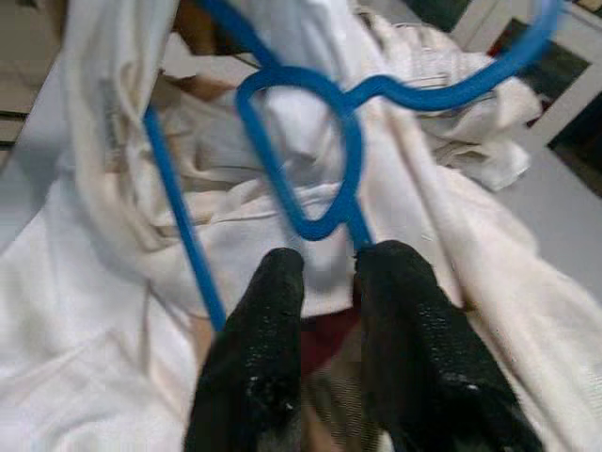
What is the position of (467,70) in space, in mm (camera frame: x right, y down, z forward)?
(160, -145, 354)

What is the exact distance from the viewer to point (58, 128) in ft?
0.817

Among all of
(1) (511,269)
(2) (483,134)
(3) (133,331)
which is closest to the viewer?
(3) (133,331)

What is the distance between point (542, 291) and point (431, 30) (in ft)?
1.074

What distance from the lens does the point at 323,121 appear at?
0.122 metres

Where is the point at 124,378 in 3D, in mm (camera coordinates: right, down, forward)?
(-69, 62, 150)

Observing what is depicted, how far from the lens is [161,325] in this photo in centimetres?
16.8

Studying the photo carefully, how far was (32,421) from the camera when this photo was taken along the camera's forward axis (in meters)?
0.130

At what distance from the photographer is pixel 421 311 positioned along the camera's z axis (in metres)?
0.067

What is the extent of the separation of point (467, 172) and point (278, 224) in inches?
14.84

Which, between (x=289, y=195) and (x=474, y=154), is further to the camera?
(x=474, y=154)

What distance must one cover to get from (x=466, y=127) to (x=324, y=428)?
33.4 cm

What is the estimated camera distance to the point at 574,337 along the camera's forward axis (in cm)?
25.7

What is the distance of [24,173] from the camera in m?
0.216

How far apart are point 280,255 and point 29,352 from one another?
12.0cm

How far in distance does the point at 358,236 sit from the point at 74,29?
0.535ft

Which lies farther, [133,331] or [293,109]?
[133,331]

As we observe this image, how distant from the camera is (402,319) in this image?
0.224 ft

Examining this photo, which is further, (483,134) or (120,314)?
(483,134)

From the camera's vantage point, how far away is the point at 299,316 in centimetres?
7.6

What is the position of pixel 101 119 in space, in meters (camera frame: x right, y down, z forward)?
(-0.101, -0.053, 0.192)

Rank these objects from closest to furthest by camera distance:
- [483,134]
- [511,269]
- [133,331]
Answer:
[133,331]
[511,269]
[483,134]

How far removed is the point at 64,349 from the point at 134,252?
0.160 ft
